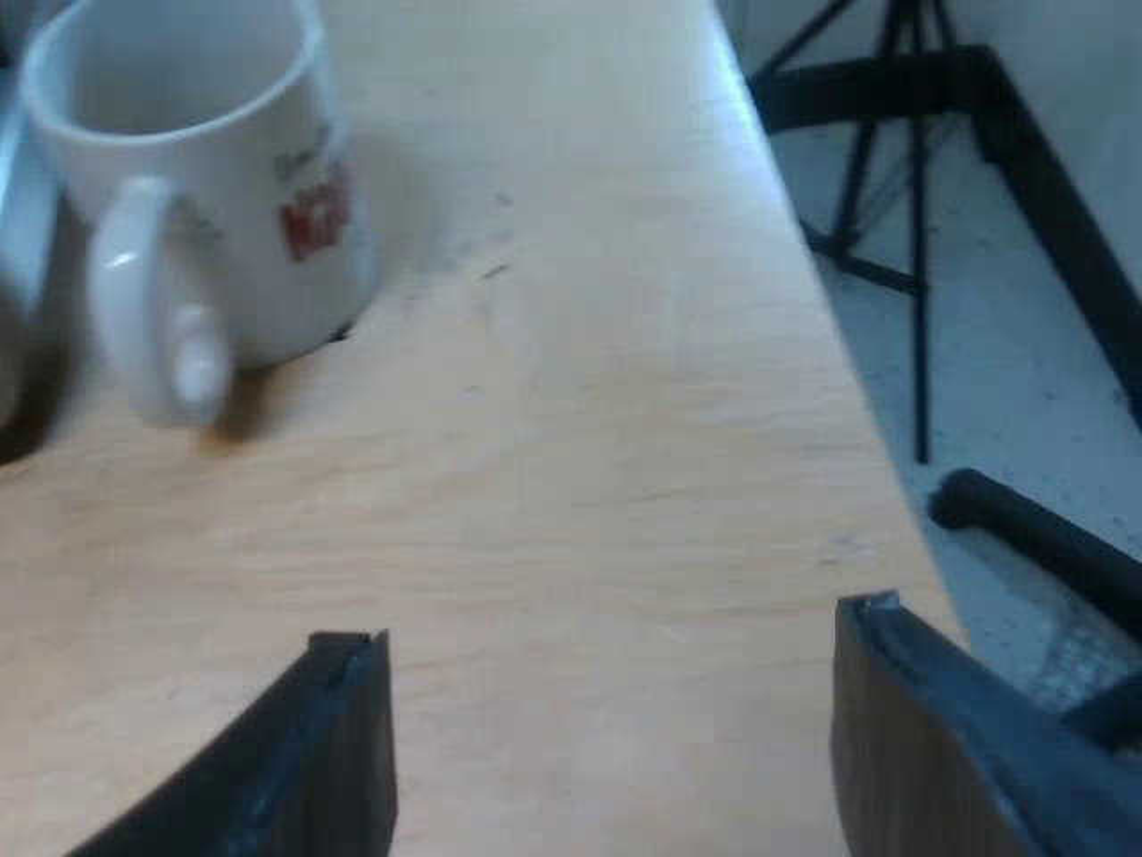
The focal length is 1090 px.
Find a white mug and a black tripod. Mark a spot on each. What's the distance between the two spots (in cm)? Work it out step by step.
White mug: at (206, 188), depth ≈ 29.7 cm
Black tripod: at (919, 197), depth ≈ 119.2 cm
Offset in the image plane ≈ 50.7 cm
Depth offset = 119.2 − 29.7 = 89.5 cm
Total distance = √(offset in the image plane² + depth offset²) = √(50.7² + 89.5²) = 102.9 cm
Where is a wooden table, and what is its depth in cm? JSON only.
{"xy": [591, 499], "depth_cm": 32.8}
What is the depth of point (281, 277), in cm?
33.3
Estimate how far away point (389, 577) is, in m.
0.314
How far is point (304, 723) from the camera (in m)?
0.095
